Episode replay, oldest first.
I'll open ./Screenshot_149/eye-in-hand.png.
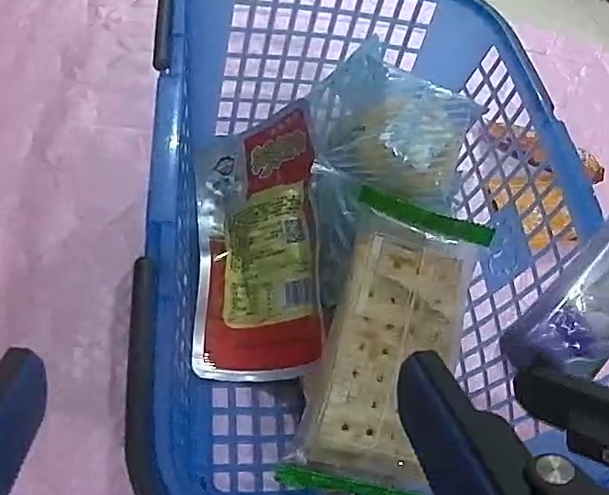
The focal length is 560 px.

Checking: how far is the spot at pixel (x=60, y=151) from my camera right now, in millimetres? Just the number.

307

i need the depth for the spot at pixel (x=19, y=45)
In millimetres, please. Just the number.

342

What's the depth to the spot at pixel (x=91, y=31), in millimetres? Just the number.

363

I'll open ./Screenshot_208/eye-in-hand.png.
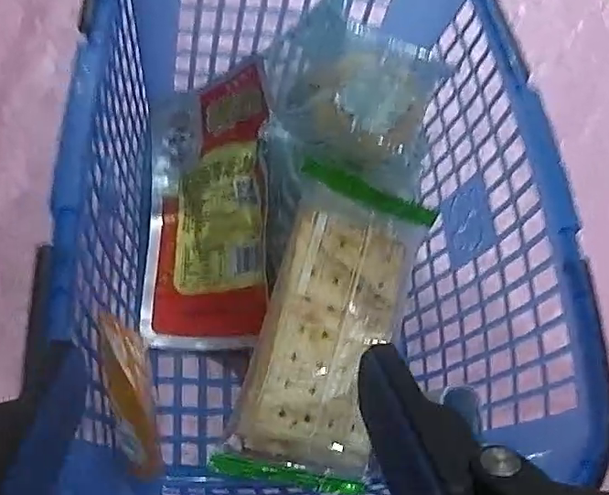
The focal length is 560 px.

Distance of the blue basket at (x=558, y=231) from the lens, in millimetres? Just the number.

187

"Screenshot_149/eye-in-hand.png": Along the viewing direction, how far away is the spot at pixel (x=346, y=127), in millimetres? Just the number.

267

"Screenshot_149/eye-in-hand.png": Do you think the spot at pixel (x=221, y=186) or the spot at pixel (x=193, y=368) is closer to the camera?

spot at pixel (x=193, y=368)

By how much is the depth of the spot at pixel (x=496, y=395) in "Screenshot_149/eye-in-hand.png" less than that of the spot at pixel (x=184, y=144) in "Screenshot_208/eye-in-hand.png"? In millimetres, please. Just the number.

39

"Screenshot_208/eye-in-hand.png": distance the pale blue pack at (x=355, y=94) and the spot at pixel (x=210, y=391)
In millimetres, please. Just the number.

149

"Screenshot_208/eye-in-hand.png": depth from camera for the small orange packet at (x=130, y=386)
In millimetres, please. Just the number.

177

